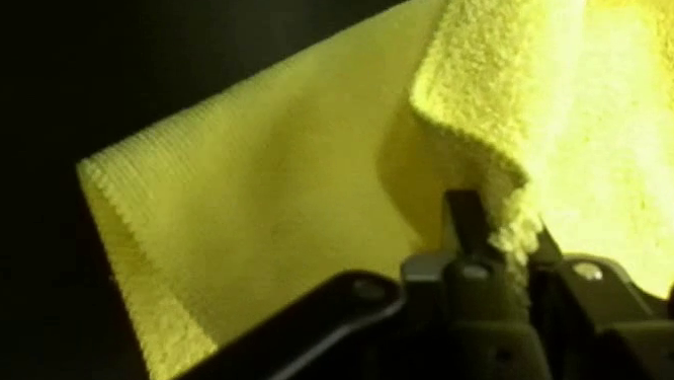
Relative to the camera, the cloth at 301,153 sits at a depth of 22.0 centimeters.
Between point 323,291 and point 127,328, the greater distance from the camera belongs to point 127,328.
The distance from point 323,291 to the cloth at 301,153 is 10.2 centimeters.
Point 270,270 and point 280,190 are 2.3 centimeters apart.
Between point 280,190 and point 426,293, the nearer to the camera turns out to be point 426,293.
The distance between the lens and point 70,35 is 22.4 centimeters.
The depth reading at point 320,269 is 21.1 centimeters.
